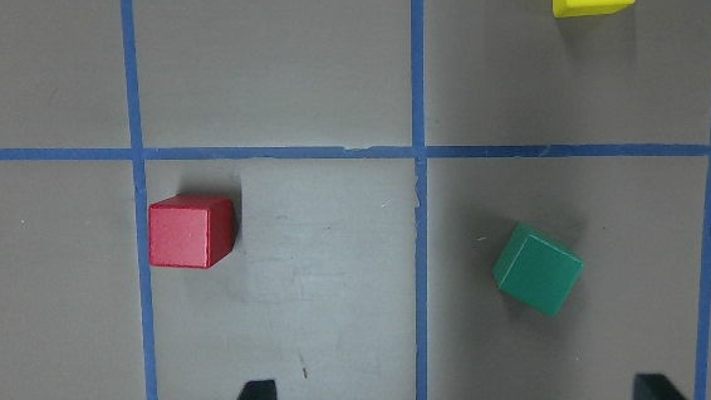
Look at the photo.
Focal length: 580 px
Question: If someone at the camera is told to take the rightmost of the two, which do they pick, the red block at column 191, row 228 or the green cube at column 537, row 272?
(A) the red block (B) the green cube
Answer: (B) the green cube

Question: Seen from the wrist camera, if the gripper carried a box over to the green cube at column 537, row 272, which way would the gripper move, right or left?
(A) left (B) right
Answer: (B) right

